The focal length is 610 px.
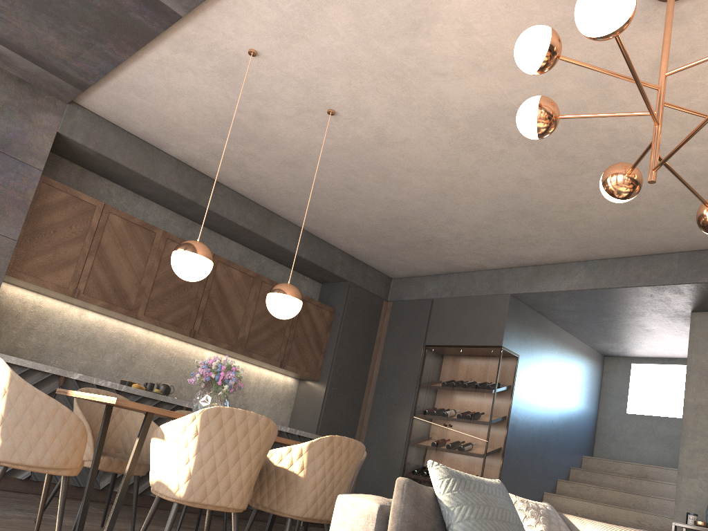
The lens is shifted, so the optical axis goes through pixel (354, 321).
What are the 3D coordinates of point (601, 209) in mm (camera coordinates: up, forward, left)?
(889, 4862, -1968)

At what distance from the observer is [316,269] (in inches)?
273

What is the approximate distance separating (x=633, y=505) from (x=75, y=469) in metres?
5.62

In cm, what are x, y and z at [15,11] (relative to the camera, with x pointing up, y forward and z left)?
(197, 388, 215)

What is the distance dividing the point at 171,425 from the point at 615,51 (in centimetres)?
293

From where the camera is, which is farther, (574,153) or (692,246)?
(692,246)

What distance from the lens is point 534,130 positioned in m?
2.73

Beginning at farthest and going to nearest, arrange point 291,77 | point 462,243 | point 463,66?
1. point 462,243
2. point 291,77
3. point 463,66

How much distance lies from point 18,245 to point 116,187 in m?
1.20

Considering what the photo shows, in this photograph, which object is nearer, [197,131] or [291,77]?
[291,77]

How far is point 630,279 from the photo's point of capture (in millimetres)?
5506

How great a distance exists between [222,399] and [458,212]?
2.93 meters

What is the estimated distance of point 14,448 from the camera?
2653 mm

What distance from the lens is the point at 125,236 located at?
539cm

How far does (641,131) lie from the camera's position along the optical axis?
3.80 meters

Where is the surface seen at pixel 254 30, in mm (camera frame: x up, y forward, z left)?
(1741, 3657, 598)

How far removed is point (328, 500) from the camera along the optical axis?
3153mm

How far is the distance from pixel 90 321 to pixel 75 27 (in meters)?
2.53

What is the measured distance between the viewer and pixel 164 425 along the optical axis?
277 cm

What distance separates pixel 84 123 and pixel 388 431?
169 inches

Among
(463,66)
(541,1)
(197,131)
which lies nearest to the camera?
(541,1)

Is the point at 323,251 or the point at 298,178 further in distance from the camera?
the point at 323,251

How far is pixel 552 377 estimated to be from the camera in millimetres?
6956
